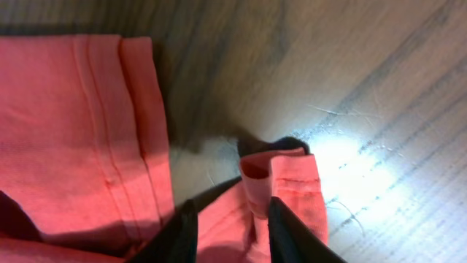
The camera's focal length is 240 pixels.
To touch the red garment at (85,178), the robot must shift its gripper 6.7 cm to the left, 0.6 cm up and 1.7 cm forward.
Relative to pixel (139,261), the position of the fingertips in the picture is higher.
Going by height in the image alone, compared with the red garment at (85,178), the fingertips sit lower.
